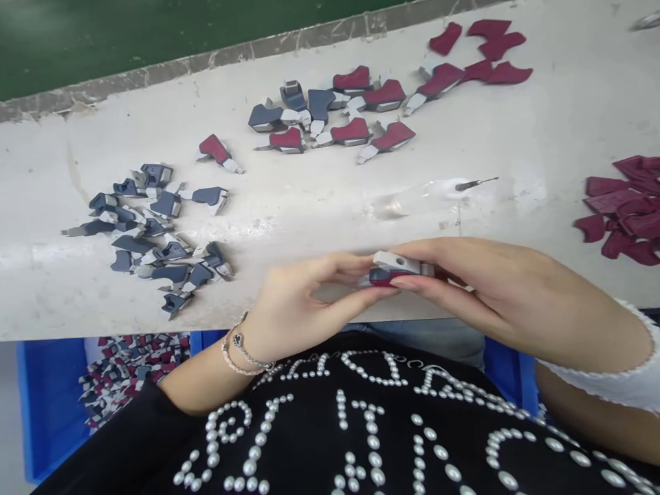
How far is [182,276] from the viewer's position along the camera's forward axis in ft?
0.769

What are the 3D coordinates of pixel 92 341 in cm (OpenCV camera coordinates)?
(-63.7, 34.0, 48.5)

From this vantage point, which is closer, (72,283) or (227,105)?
(227,105)

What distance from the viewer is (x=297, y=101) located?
0.210 metres

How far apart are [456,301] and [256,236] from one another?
0.655 feet

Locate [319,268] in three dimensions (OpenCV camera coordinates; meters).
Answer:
(-0.008, 0.019, 0.149)

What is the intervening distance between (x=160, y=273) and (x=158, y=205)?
10.7 cm

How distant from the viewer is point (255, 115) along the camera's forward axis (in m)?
0.209

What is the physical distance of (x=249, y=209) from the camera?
9.55 inches

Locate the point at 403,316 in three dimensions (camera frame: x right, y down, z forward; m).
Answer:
(0.081, 0.105, 0.272)

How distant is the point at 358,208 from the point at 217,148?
0.591 feet

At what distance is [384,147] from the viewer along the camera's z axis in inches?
8.83

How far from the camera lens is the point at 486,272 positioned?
12.6cm

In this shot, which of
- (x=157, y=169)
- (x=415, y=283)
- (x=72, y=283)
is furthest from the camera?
(x=72, y=283)

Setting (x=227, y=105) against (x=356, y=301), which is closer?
(x=356, y=301)

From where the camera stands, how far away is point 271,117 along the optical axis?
0.208m

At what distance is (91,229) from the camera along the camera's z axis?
0.206m

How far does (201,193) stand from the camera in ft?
0.727

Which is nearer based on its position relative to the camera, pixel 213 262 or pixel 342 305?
pixel 342 305

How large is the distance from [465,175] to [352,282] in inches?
7.57

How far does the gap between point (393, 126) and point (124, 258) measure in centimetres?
36.3

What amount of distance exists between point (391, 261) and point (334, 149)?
0.178m

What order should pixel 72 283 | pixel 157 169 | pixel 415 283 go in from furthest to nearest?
pixel 72 283 → pixel 157 169 → pixel 415 283
